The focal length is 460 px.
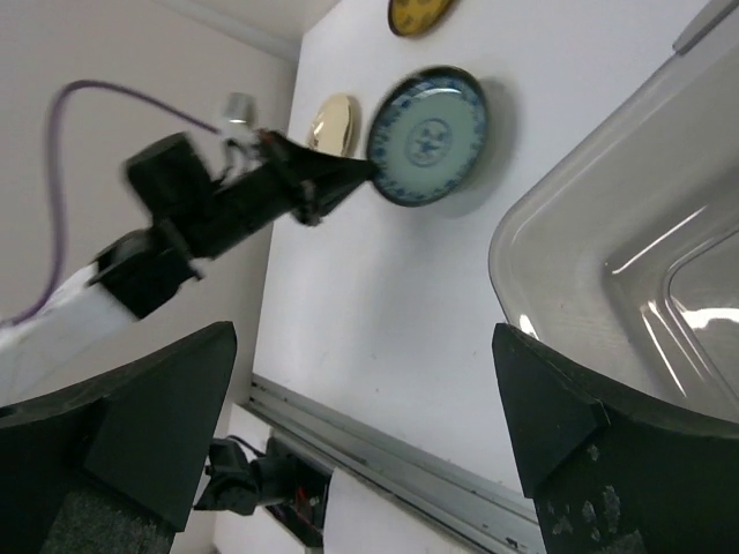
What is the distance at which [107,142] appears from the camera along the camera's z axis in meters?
0.794

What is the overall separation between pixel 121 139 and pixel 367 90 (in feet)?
1.521

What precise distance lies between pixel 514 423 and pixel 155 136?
898 millimetres

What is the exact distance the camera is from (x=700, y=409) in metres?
0.282

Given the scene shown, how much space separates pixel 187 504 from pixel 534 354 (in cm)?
9.4

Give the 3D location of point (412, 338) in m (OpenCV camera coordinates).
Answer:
(0.037, 0.073, 0.512)

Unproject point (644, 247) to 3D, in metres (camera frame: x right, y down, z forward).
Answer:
(0.191, -0.019, 0.323)

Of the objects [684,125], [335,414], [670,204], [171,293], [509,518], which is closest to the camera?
[684,125]

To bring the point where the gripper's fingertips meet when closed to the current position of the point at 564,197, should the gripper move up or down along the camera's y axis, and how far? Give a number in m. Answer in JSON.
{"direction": "up", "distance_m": 0.069}

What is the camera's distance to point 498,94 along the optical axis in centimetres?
46.4

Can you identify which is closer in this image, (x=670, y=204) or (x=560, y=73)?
(x=670, y=204)

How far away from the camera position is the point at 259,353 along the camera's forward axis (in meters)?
0.869

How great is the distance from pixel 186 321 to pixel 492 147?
26.00 inches

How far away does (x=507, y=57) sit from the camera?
0.462m

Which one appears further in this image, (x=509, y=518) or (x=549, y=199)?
(x=509, y=518)

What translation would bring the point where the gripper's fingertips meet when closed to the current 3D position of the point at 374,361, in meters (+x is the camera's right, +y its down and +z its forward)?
(0.000, 0.090, 0.414)

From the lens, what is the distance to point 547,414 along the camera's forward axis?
0.327 feet

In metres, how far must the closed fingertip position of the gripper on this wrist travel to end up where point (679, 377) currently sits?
0.253

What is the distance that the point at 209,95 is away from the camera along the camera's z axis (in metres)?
0.897

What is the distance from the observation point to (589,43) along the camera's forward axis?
0.387 meters

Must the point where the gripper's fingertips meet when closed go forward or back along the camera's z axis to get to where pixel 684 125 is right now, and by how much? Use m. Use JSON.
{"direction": "forward", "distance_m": 0.114}

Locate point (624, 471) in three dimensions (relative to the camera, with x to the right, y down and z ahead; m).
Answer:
(0.037, 0.030, 0.069)

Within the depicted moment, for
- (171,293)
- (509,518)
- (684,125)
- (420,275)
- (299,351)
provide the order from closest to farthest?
(684,125), (509,518), (171,293), (420,275), (299,351)

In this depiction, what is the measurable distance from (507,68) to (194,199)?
0.333 metres

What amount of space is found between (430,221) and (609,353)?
0.256 meters

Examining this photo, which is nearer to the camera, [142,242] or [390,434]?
[142,242]

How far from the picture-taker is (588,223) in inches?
12.60
